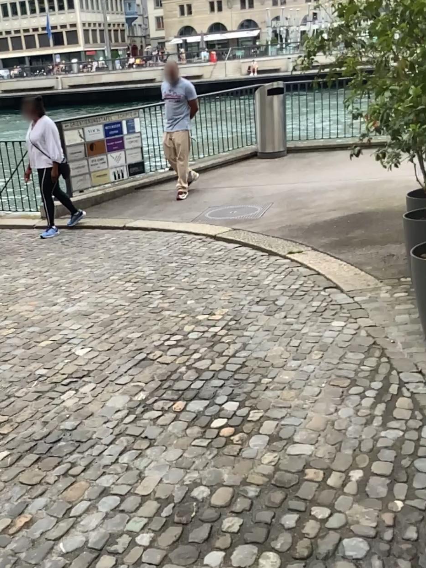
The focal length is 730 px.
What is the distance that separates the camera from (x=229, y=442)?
3.25 metres

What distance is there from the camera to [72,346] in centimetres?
459

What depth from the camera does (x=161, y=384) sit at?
3.93m

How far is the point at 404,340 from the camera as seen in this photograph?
4336mm

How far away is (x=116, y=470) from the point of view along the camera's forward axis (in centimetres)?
306

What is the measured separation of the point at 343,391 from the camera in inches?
146

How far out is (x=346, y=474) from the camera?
9.66ft

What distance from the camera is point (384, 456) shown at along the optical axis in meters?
3.06

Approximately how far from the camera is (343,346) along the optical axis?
4.30 m

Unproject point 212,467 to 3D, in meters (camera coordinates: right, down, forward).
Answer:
(0.00, 0.78, 3.05)
